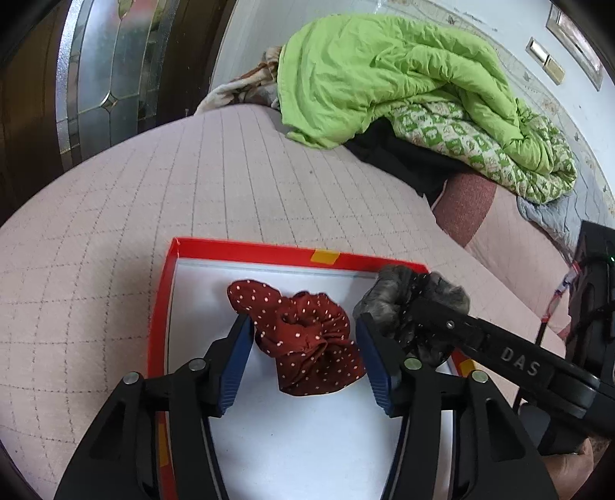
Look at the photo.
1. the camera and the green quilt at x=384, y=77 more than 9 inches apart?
Yes
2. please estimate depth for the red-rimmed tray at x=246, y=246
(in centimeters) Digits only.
17.1
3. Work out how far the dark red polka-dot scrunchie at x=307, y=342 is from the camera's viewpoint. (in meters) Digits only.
0.124
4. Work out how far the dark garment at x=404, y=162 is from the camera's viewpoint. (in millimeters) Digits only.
458
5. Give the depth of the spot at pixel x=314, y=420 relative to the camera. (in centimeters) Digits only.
12.6
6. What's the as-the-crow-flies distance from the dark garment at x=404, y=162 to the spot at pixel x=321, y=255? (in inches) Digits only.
15.3
